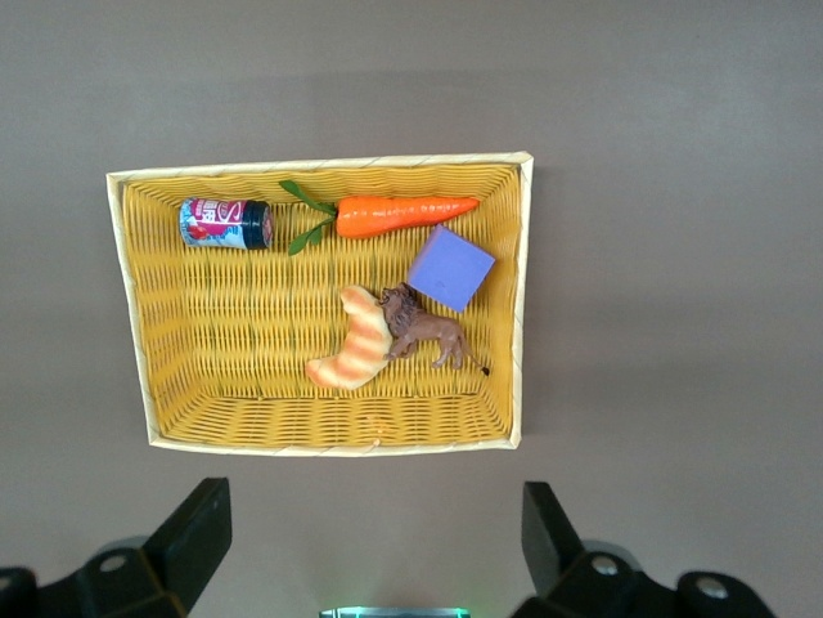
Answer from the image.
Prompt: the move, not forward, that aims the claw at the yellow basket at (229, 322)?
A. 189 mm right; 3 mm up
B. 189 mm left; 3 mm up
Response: B

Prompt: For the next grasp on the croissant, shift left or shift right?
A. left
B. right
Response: A

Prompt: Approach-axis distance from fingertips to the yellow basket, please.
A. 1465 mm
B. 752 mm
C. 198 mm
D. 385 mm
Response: D

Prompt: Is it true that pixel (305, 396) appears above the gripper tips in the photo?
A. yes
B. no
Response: A

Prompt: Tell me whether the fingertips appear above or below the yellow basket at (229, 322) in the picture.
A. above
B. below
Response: B

